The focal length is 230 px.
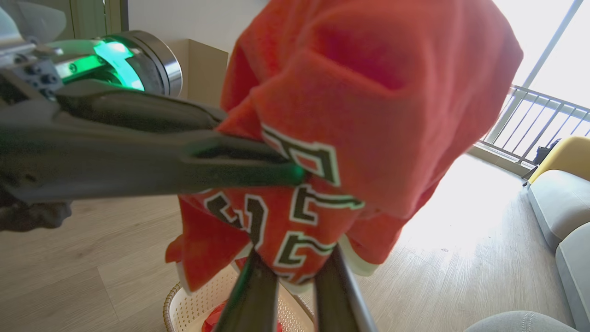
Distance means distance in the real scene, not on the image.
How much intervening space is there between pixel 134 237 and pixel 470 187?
218.4 cm

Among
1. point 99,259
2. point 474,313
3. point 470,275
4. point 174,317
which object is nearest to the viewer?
point 174,317

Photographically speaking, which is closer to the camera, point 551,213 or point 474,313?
point 474,313

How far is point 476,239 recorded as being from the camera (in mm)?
1170

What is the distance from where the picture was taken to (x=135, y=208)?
788mm

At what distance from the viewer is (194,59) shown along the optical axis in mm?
1389

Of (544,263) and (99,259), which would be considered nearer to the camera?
(99,259)

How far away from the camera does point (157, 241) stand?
69.6 centimetres

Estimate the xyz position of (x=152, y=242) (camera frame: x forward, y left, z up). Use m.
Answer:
(0.688, 0.432, -0.233)

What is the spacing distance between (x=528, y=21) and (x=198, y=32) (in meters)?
3.599

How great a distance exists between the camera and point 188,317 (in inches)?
20.21

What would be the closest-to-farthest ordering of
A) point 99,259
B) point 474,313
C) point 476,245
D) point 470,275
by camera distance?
1. point 99,259
2. point 474,313
3. point 470,275
4. point 476,245

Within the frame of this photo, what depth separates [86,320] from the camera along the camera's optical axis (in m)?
0.475

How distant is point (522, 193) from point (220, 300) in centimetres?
268.1

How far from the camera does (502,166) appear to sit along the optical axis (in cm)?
266.0

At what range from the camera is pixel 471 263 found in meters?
0.985

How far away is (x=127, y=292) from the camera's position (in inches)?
21.40

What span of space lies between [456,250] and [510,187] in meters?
1.632

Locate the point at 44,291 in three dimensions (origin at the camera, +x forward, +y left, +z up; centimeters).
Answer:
(49.8, 58.0, -29.1)

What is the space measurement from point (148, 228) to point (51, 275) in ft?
0.806

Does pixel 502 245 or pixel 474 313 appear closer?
pixel 474 313

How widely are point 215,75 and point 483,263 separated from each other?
163.4cm

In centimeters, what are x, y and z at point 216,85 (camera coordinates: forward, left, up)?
(129.9, 44.5, 45.9)
